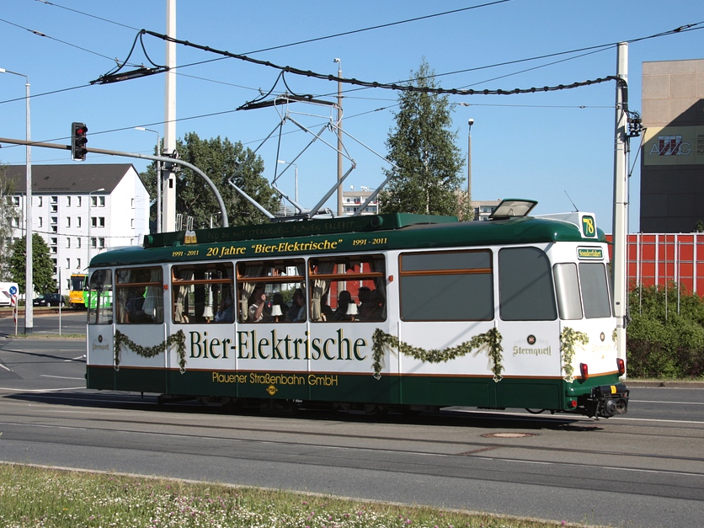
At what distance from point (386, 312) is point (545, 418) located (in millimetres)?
3187

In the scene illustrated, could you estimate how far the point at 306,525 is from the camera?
254 inches

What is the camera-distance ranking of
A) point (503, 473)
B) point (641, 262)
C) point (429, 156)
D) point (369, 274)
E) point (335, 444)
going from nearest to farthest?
point (503, 473), point (335, 444), point (369, 274), point (429, 156), point (641, 262)

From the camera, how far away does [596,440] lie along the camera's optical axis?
11.5 meters

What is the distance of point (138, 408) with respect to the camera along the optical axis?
17778mm

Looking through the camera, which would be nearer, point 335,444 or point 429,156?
point 335,444

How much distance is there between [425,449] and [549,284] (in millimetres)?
2959

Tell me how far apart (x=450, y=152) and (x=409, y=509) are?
2745 cm

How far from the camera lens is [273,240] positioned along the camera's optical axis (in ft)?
49.5

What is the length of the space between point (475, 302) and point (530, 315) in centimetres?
84

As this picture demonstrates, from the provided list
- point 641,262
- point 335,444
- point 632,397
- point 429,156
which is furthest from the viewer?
point 641,262

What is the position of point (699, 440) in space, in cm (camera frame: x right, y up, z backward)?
(444, -225, -1125)

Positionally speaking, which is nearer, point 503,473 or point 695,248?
point 503,473

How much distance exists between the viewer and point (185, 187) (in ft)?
247

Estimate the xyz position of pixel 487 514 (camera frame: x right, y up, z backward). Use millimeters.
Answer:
(1082, -2001, -7048)

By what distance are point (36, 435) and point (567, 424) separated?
7.92 meters

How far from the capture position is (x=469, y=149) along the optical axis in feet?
168

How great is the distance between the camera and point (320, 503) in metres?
7.42

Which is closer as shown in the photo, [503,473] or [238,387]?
[503,473]

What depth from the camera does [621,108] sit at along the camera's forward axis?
63.2 feet

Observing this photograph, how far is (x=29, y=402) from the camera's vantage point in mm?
18989

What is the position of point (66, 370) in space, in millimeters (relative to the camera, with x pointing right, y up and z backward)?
(-9337, -3475, -28886)

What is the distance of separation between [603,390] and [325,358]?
4.41m
